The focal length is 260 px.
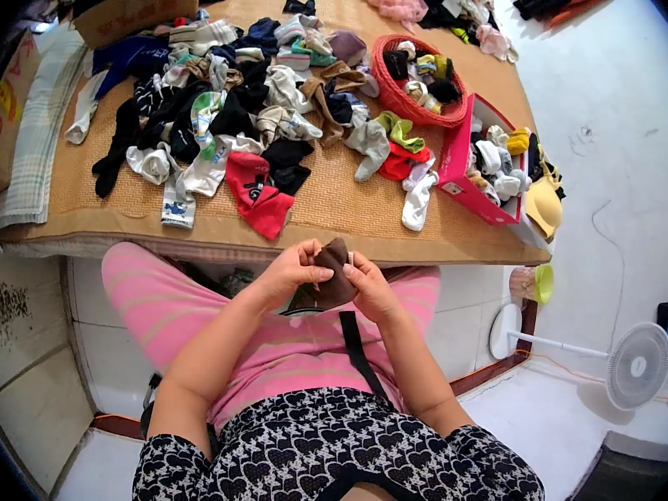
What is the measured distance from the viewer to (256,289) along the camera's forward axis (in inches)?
13.70

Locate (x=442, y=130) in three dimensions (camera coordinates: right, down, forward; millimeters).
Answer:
(298, -332, 611)

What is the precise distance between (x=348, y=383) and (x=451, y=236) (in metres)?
0.44

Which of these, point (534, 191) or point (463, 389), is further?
point (463, 389)

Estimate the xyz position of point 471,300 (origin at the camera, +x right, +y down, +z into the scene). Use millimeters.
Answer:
(739, 272, 1235)

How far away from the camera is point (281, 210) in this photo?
43.4cm

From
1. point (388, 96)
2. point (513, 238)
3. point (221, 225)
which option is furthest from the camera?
point (513, 238)

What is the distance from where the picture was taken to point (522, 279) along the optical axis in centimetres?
125.5

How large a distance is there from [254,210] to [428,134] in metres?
0.52

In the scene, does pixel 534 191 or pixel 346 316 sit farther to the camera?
pixel 534 191

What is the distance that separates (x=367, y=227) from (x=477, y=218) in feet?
1.16

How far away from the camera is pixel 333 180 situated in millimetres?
505

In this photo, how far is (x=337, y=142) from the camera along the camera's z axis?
20.00 inches

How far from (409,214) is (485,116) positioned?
42.8 cm

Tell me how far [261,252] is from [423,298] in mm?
386

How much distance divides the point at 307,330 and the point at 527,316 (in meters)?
1.64

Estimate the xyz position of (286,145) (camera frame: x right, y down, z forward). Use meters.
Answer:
(-0.090, -0.197, 0.449)

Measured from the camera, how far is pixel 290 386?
34.1cm

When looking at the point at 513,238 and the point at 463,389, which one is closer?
the point at 513,238

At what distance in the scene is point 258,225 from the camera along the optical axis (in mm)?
437

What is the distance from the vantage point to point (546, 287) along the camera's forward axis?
115.9 centimetres

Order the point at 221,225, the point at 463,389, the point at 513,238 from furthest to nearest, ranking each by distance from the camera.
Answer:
the point at 463,389 > the point at 513,238 > the point at 221,225

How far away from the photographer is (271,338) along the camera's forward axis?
1.388 feet
